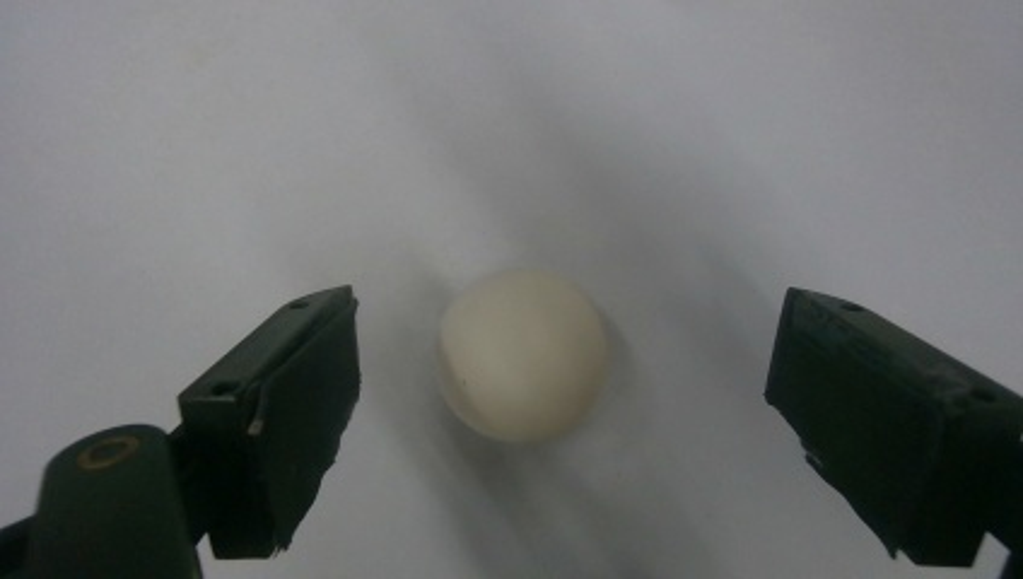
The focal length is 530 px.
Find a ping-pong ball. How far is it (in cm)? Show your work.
Pixel: (524, 341)
Edge pixels: (523, 271), (523, 440)
Size in pixels = 440 − 271 = 169 px
True size ≈ 3.6 cm
Distance from the camera = focal length × true size ÷ size in pixels = 530 × 3.6 ÷ 169 = 11.3 cm
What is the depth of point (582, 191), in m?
0.154
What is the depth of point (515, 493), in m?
0.137
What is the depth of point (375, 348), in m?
0.141
